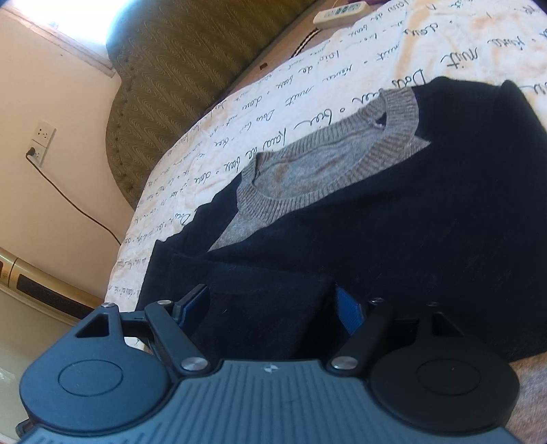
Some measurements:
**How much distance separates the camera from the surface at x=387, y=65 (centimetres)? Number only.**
19.6

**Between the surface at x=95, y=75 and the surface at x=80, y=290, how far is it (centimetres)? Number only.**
83.2

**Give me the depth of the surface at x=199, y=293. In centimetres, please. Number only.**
12.0

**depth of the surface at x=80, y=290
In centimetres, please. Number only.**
80.4

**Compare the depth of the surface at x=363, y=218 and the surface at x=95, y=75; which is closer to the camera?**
surface at x=363, y=218

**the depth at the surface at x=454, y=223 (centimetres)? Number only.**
11.0

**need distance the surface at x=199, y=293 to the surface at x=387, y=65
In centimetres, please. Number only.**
25.8

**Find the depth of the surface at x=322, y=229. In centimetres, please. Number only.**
17.1

